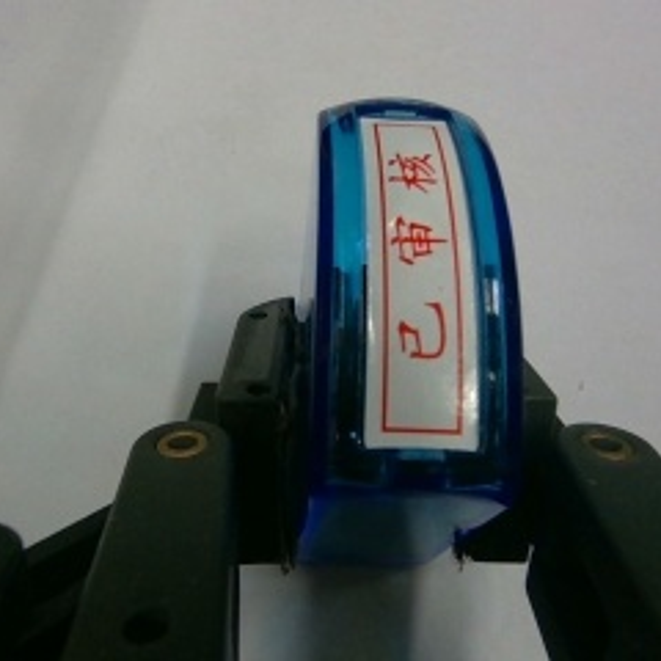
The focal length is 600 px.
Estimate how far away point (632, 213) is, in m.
0.137
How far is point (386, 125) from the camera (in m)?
0.058
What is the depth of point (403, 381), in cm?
5.0
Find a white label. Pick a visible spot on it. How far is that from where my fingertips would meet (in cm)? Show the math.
Where the fingertips would meet: at (354, 370), depth ≈ 11.4 cm
White label: at (425, 285), depth ≈ 5.0 cm
Ahead = object depth − fingertip depth = 5.0 − 11.4 = -6.4 cm
Right of the fingertips ≈ 0.1 cm
Down from the fingertips ≈ -1.1 cm
Straight-line distance = √(ahead² + right² + down²) = √((-6.4)² + 0.1² + (-1.1)²) = 6.5 cm
